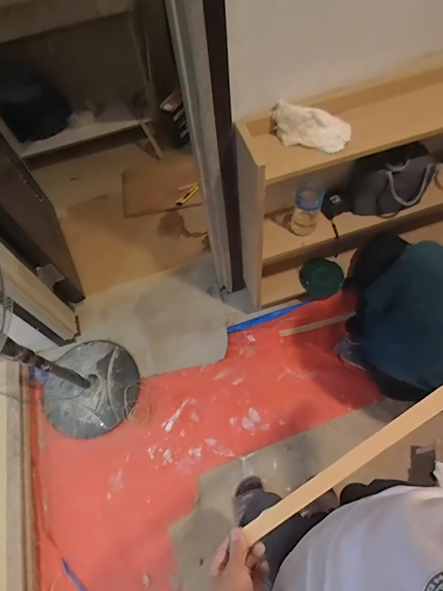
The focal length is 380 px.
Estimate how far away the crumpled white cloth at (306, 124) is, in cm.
87.5
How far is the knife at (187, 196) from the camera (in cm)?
182.7
